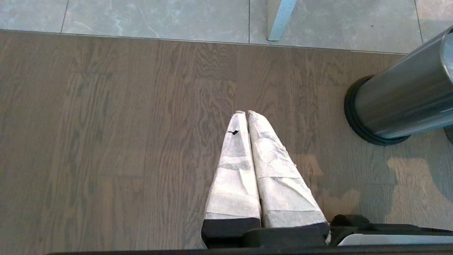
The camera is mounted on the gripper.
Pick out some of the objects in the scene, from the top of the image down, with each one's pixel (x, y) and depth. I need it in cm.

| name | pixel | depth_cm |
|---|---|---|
| light blue furniture leg | [279, 12] | 64.8 |
| metal trash can | [414, 95] | 49.9 |

